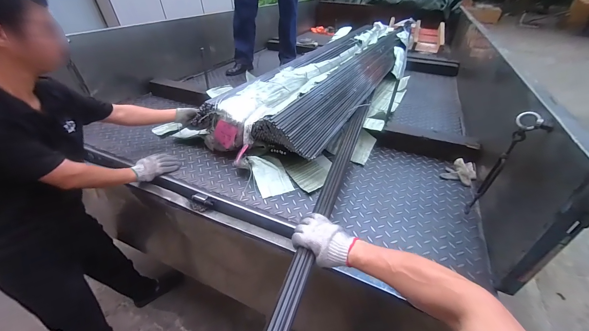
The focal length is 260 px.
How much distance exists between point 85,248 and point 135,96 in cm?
93.3

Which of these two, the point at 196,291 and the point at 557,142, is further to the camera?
the point at 196,291

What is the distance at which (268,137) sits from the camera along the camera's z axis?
991mm

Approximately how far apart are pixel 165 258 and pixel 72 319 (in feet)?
1.14

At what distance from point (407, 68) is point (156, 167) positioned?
6.681 ft

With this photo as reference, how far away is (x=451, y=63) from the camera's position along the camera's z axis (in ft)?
6.89

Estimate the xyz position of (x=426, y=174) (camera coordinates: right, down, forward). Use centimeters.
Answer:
(54.0, 3.8, 105.3)

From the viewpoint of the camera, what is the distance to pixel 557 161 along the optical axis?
574 millimetres

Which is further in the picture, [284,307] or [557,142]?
[557,142]

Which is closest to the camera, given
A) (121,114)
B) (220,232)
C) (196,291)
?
(220,232)

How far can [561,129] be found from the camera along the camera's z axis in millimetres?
575

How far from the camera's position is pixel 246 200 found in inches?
34.98

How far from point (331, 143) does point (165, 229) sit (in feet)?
2.55

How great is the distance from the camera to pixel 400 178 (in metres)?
1.02

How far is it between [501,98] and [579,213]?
27.15 inches

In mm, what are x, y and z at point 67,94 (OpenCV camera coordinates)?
(-749, -235, 850)

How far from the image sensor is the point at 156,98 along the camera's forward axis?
60.55 inches

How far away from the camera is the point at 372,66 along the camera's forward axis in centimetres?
164.2

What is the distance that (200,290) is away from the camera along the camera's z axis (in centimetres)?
141.8

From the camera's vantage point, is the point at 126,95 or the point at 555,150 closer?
the point at 555,150

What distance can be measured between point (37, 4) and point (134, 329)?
1412mm

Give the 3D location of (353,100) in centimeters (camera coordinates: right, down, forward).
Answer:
(29.1, -31.8, 127.0)

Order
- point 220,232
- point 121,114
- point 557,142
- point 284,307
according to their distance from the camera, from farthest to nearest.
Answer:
point 121,114, point 220,232, point 557,142, point 284,307
